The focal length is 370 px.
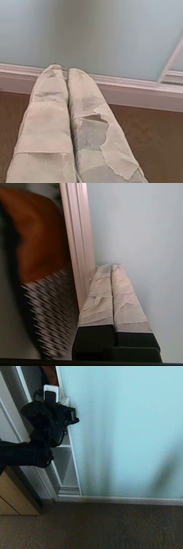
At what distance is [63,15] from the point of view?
2.331 ft

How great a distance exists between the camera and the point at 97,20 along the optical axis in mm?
726

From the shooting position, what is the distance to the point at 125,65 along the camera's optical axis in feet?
2.73

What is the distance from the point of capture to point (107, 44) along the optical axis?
30.71 inches

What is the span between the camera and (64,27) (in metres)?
0.74

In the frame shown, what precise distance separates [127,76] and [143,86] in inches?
1.92

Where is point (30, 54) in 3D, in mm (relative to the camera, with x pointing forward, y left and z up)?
(797, 136, 82)

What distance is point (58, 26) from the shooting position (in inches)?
28.91

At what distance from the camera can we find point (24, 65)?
0.82 meters

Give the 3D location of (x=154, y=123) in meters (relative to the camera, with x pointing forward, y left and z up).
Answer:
(0.918, -0.146, -0.078)

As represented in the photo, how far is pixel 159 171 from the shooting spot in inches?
33.45

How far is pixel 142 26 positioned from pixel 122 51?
2.93 inches

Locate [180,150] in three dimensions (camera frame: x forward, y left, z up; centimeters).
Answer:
(89.2, -20.1, -13.7)

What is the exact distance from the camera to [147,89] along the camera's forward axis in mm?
886
